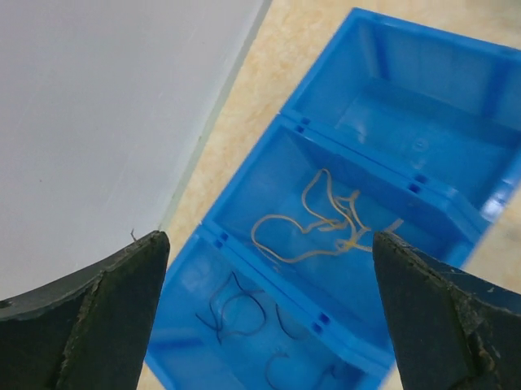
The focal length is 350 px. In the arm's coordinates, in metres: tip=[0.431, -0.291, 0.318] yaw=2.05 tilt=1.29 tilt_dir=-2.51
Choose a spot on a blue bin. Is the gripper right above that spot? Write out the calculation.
Blue bin: pixel (409, 133)
Spot straight below the gripper: (389, 299)
Error right in the image ~ 0.049 m
Error up in the image ~ 0.201 m
Image right, in the arm's axes = (cos(yaw), sin(yaw)) = (cos(2.05), sin(2.05)) = (-0.461, 0.887)
Image up, in the arm's axes = (-sin(yaw), cos(yaw)) = (-0.887, -0.461)
Move = error right * image right + error up * image up = 0.049 * (-0.461, 0.887) + 0.201 * (-0.887, -0.461) = (-0.201, -0.049) m
Goal = tip + move = (0.431, -0.291) + (-0.201, -0.049) = (0.230, -0.340) m
Length of the move = sqrt((-0.201)**2 + (-0.049)**2) = 0.207 m
Lined up (within 0.02 m)? 0.207 >= 0.02, so no
